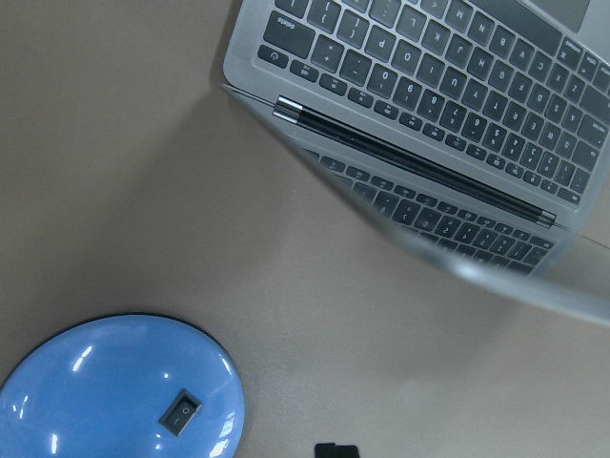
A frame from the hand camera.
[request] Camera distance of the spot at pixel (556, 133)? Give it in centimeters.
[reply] Around 32.0 centimeters.
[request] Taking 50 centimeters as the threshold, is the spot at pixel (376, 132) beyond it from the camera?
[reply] No.
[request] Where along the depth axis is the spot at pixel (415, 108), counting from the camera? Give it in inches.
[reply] About 10.8 inches from the camera.
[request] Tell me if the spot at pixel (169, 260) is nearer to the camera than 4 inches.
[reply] No.
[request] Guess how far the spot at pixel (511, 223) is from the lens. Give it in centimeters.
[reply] About 32.9 centimeters from the camera.
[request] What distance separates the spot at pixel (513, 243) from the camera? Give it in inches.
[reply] The camera is 13.3 inches from the spot at pixel (513, 243).
